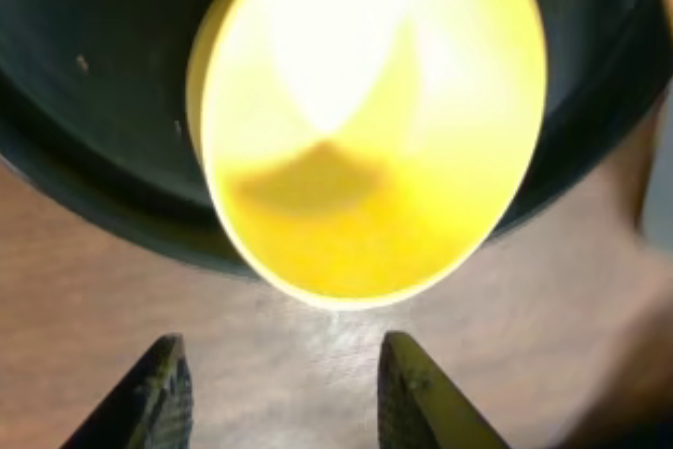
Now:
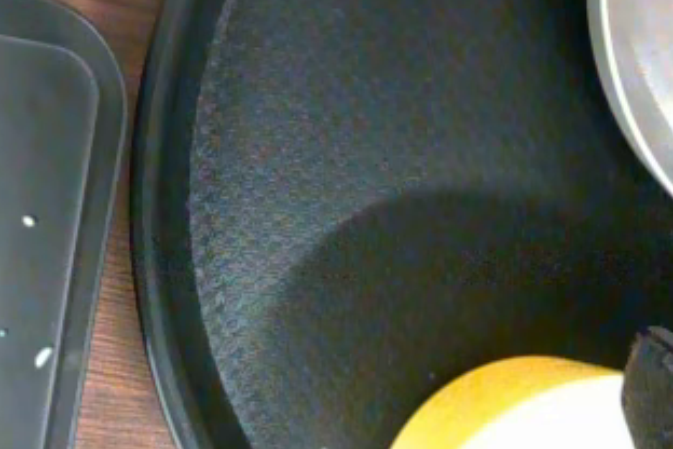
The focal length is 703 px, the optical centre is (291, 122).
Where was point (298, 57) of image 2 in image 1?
out of view
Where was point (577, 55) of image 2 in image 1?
out of view
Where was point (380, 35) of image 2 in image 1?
out of view
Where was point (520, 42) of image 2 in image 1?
out of view
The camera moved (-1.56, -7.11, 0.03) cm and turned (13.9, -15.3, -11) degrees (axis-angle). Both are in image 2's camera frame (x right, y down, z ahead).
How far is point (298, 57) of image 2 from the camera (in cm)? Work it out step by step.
Match in image 1: out of view, so can't triangulate
Depth ≈ 20.7 cm
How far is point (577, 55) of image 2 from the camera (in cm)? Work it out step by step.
Match in image 1: out of view, so can't triangulate
Depth ≈ 22.3 cm
